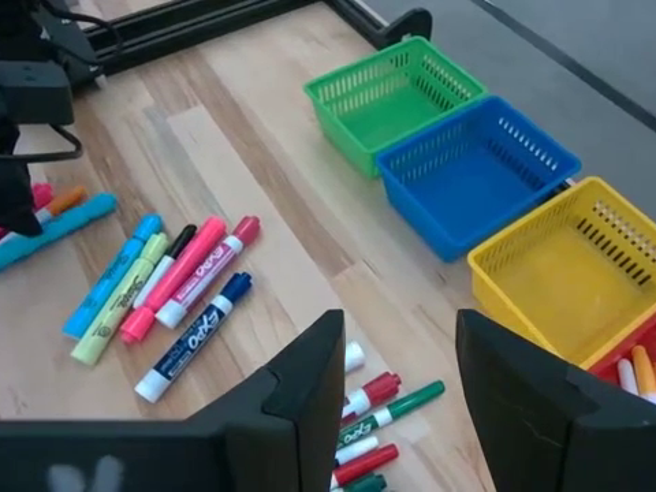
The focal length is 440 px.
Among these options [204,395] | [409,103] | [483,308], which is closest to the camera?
[204,395]

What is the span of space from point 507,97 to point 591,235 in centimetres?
158.2

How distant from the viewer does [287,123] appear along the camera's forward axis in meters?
0.49

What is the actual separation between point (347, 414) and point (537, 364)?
0.874 feet

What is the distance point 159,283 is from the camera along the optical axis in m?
0.38

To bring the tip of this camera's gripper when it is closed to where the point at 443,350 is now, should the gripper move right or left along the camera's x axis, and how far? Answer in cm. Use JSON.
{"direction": "right", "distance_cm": 7.6}

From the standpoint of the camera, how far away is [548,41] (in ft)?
6.40

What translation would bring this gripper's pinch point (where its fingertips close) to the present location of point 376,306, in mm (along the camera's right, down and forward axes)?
(24, 33, 269)

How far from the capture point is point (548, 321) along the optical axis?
1.176ft

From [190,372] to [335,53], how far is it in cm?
41.1

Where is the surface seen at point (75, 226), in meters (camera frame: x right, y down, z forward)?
(-0.230, -0.018, 0.420)

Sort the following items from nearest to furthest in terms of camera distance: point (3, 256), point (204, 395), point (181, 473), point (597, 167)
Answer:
point (181, 473) → point (204, 395) → point (3, 256) → point (597, 167)

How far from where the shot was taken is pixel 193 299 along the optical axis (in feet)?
1.23

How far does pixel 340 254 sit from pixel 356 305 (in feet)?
0.17

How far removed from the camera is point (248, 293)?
0.39 m

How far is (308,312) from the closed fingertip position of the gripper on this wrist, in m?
0.27

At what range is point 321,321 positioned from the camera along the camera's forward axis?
9.9 centimetres

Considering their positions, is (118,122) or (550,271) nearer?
(550,271)

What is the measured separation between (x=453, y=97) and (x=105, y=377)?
419 mm

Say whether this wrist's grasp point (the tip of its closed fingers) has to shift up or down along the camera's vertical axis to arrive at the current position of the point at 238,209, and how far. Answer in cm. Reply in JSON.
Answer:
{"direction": "up", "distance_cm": 5.4}

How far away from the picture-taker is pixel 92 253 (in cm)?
41.5

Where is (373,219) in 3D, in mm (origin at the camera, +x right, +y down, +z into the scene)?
(44, -25, 423)

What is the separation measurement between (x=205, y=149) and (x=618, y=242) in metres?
0.41

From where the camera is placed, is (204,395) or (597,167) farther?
(597,167)

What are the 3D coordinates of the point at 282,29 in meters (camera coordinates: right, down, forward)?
(-0.059, -0.284, 0.585)

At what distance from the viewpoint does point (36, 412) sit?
0.34 meters

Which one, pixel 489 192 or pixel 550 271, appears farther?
pixel 489 192
